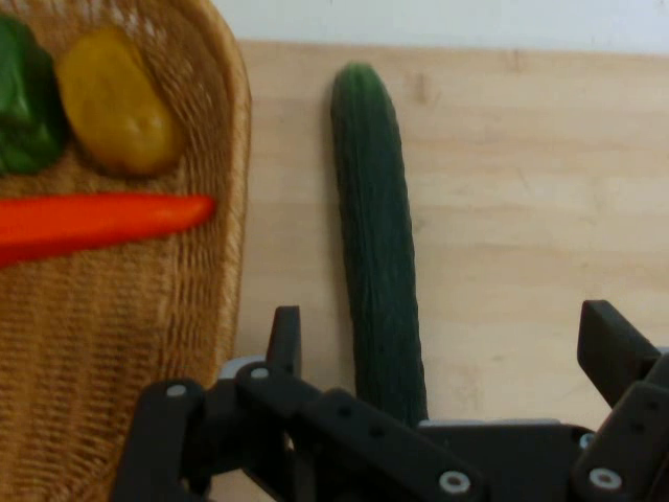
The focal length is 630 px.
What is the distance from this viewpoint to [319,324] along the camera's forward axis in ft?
1.175

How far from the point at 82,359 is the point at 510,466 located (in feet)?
0.936

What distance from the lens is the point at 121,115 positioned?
334mm

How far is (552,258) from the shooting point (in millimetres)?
379

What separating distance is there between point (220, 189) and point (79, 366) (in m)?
0.120

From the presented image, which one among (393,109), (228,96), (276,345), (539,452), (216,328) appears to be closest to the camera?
(539,452)

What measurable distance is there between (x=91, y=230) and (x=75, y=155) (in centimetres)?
5.5

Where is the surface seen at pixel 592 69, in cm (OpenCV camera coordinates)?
(17.4, -12.2, 43.2)

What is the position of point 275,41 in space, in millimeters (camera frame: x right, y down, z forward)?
(-40, -140, 426)

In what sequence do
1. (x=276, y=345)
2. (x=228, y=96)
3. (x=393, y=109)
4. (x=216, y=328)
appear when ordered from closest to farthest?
(x=276, y=345)
(x=216, y=328)
(x=228, y=96)
(x=393, y=109)

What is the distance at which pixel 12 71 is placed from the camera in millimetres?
325

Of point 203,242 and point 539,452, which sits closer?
point 539,452

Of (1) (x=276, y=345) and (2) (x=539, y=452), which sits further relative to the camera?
(1) (x=276, y=345)

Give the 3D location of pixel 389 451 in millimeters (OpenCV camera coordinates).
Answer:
(9, 33, 103)

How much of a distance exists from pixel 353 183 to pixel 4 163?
19.3cm

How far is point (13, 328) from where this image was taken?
0.345 metres

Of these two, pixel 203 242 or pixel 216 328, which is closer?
pixel 216 328

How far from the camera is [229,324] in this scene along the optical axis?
0.870 ft

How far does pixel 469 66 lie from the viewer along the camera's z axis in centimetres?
42.9

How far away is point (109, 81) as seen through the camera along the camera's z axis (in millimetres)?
338

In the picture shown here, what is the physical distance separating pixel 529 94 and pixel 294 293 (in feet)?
0.681

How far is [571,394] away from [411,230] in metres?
0.125

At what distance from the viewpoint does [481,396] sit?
34.7 centimetres
